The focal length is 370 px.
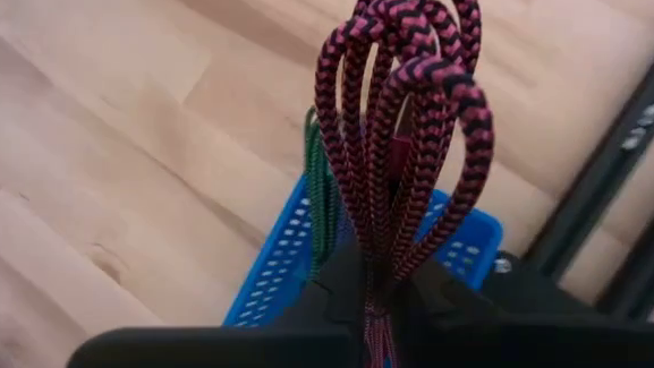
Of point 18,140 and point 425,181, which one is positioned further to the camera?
point 18,140

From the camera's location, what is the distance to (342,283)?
72 mm

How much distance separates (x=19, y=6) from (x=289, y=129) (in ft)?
0.85

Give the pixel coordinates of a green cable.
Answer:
[314,185]

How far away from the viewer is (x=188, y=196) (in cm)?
27.6

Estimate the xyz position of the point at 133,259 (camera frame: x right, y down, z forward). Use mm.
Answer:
(-145, 57, 276)

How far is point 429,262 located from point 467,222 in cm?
13.3

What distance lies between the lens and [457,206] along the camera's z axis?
69 millimetres

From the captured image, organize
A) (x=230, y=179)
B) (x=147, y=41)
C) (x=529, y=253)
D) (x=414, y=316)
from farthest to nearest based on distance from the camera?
(x=147, y=41) → (x=230, y=179) → (x=529, y=253) → (x=414, y=316)

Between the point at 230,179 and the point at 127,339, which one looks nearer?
the point at 127,339

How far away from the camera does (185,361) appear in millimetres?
35

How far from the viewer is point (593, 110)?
24.6cm

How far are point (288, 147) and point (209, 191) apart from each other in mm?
68

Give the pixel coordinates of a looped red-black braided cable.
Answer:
(400, 128)

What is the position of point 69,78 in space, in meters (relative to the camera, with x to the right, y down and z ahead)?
(-0.208, -0.085, 0.299)

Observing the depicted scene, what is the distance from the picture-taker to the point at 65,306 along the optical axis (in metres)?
0.28

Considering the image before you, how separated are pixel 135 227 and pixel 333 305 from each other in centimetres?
26.0

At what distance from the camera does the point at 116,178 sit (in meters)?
0.28

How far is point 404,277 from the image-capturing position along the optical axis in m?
0.08
